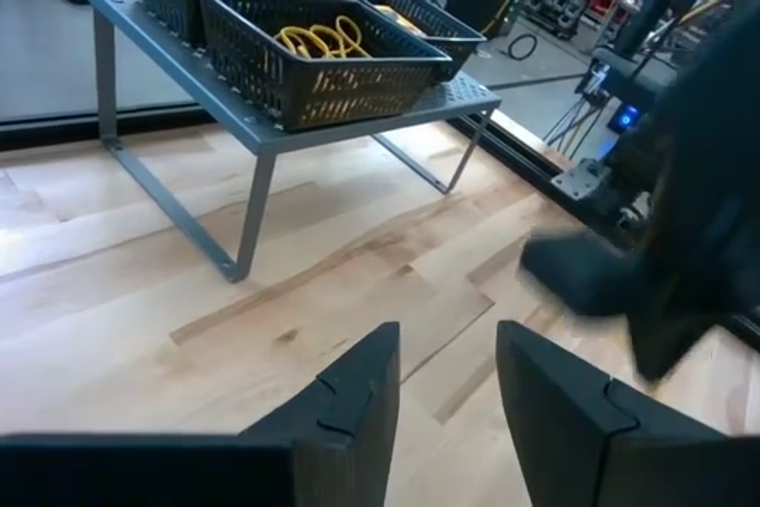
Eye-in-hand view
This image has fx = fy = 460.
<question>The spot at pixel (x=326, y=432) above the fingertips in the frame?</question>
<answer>No</answer>
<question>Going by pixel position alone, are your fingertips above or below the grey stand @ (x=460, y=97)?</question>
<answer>Below</answer>
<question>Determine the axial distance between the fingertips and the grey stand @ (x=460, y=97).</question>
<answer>39.5 centimetres</answer>
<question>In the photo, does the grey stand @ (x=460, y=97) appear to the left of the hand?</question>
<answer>No</answer>
